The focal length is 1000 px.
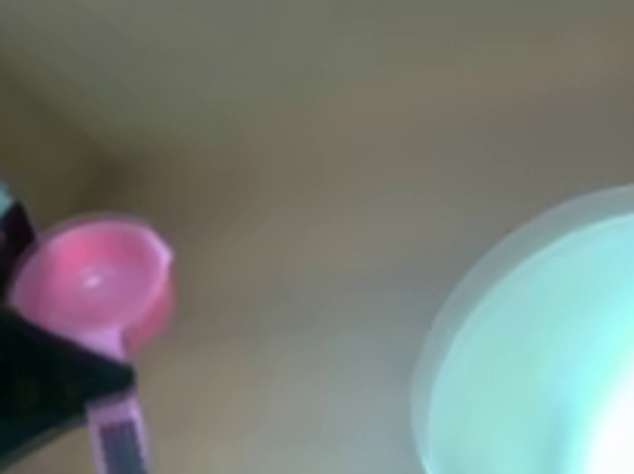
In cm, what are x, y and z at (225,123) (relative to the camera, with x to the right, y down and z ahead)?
(-9.2, -11.2, 100.4)

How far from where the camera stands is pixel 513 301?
463 mm

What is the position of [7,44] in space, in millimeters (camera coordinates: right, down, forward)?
(-317, -197, 1032)

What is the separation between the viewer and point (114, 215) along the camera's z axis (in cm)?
104.4

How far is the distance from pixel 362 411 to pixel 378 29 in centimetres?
32.8

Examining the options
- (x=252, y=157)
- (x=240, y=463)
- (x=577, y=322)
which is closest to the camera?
(x=577, y=322)

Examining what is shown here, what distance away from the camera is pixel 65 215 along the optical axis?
1122mm

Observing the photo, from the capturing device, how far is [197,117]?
39.82 inches

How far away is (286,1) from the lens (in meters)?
0.819

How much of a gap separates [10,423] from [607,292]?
10.68 inches

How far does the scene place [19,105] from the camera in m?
1.097

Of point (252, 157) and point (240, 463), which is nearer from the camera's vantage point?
point (240, 463)

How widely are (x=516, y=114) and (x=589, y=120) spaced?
0.065m

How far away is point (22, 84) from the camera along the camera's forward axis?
1.089 metres

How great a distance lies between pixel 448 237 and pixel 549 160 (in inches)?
3.29

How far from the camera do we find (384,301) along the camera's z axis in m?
0.677

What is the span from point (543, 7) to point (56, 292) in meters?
0.420

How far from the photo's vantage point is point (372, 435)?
0.607 metres

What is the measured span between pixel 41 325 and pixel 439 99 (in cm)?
42.5

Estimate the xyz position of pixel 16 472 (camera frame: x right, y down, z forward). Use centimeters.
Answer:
(-26.1, 20.6, 85.6)

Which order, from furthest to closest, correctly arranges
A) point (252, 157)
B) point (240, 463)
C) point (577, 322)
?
1. point (252, 157)
2. point (240, 463)
3. point (577, 322)
